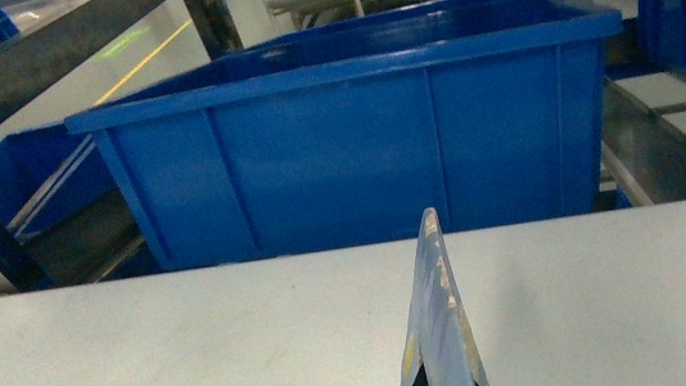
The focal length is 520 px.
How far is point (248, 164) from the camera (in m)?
0.46
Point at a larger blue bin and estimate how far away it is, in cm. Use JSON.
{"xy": [316, 142], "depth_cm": 44.1}
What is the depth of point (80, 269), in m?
0.61
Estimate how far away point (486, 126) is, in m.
0.42
